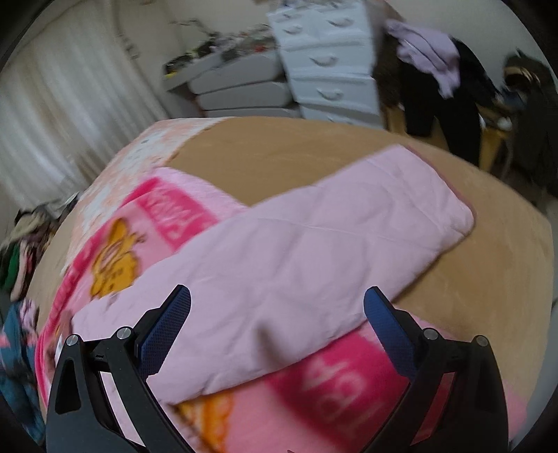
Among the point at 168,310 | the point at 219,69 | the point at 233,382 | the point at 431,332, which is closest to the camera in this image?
the point at 431,332

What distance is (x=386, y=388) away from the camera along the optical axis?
114mm

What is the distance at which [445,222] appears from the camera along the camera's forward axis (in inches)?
6.46

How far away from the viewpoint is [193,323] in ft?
0.540

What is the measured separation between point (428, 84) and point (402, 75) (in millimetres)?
98

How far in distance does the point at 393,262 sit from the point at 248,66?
1396 millimetres

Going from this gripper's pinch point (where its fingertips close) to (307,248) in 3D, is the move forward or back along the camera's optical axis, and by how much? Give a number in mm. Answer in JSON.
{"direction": "forward", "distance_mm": 60}

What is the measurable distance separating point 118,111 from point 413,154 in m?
2.708

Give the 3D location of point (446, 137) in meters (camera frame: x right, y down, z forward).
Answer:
(0.600, -0.325, 0.526)

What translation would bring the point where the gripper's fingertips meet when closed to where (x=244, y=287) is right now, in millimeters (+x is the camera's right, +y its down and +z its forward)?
(-30, 14, 49)

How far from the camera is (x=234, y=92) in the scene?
132.2 cm

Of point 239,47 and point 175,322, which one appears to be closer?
point 175,322

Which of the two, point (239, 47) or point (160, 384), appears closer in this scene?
point (160, 384)

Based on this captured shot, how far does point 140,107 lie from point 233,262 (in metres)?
2.633

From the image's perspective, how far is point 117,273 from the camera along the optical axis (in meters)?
0.309

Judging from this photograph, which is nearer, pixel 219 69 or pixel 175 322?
pixel 175 322

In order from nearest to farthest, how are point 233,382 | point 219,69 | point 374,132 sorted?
point 233,382
point 374,132
point 219,69

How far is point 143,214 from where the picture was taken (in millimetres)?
374

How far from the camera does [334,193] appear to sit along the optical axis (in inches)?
8.83

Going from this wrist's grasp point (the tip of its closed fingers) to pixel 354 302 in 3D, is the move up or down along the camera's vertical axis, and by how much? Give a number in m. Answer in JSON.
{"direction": "down", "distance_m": 0.022}

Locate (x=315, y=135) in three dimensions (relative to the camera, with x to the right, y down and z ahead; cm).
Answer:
(6.7, -16.4, 34.7)

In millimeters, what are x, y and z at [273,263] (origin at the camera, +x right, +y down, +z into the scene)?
(-3, 31, 188)

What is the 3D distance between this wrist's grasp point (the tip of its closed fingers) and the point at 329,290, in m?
0.054

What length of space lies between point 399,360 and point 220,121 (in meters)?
0.678

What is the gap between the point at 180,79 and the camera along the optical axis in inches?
63.68

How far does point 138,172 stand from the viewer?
1.959 ft

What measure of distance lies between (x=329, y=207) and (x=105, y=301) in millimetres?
362
